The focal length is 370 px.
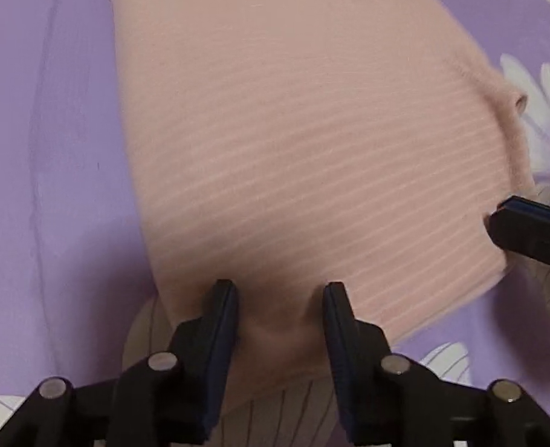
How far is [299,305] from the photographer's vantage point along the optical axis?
0.120 metres

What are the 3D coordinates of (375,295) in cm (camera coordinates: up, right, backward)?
(-2.5, 3.5, -12.4)

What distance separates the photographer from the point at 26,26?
15.7 cm

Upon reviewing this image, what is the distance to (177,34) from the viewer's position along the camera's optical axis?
13.6 cm

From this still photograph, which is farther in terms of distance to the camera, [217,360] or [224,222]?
[224,222]

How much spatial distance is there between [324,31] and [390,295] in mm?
118

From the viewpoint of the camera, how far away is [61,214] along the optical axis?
0.414 feet

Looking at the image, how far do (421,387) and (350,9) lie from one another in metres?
0.175

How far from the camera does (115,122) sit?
5.75 inches

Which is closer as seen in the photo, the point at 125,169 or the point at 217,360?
the point at 217,360

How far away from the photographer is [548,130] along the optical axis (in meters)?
0.228

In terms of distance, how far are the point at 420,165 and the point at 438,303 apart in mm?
56

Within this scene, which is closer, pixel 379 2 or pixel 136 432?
pixel 136 432

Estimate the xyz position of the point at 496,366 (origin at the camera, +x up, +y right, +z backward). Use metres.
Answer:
(-0.068, 0.102, -0.141)

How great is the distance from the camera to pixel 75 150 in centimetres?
13.7

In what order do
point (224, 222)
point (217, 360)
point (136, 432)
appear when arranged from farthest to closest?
point (224, 222) → point (217, 360) → point (136, 432)

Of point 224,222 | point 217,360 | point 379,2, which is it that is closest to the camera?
point 217,360

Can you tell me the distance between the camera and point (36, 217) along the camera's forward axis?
123 millimetres

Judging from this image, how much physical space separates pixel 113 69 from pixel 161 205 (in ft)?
0.279

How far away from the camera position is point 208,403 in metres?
0.071

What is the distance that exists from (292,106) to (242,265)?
61mm

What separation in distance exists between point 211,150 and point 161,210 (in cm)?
2.7

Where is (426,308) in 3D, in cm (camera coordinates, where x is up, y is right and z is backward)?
(-3.3, 5.6, -12.9)
